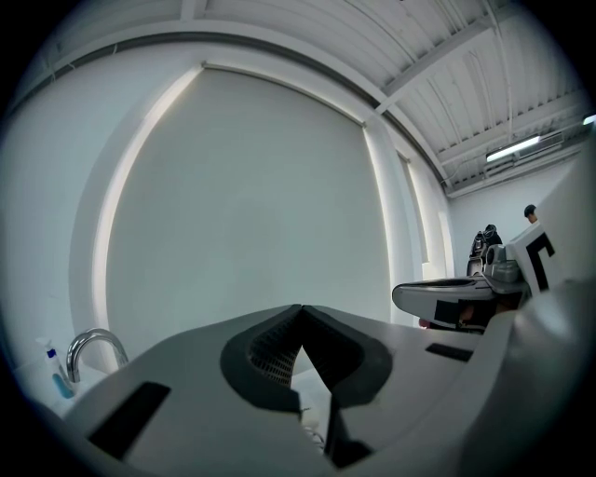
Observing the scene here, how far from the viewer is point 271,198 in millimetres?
559

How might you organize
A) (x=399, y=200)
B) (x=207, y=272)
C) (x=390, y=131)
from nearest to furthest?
(x=207, y=272) < (x=399, y=200) < (x=390, y=131)

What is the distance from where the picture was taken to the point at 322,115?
33.84 inches

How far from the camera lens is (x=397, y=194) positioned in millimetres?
923

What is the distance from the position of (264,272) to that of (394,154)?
1.440 meters

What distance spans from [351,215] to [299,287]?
0.499 metres

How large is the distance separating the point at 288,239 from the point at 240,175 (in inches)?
12.75

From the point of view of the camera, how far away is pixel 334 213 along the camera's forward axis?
71.1 centimetres

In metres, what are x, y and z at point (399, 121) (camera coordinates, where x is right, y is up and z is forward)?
(1.181, 1.363, 1.153)

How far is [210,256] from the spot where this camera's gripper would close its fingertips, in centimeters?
43.4

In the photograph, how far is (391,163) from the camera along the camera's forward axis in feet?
3.134

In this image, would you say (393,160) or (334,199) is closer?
(334,199)

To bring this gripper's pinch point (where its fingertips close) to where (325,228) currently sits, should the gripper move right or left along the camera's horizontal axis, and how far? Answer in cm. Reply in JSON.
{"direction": "right", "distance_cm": 11.7}

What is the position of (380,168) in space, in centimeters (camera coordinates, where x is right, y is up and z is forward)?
(69.3, 59.4, 103.3)

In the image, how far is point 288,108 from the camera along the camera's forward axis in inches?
27.94

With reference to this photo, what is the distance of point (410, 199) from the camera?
96.3 cm

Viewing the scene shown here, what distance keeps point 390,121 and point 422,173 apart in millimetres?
862

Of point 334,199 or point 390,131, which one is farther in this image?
point 390,131

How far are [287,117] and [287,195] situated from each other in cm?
53.9

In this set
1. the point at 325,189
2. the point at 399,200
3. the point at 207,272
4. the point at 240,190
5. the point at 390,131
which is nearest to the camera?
the point at 207,272

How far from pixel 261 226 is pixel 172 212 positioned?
322 millimetres

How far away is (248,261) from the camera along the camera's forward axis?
477 millimetres

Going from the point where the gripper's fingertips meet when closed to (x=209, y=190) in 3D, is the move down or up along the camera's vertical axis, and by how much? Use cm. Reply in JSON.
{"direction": "up", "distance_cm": 22.5}

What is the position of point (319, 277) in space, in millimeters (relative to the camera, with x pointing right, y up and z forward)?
(91, -175, 604)

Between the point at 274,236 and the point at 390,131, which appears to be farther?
the point at 390,131

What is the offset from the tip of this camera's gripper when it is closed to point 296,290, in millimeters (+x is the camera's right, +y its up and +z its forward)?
(-19, -158, 432)

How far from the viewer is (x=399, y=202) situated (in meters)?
0.912
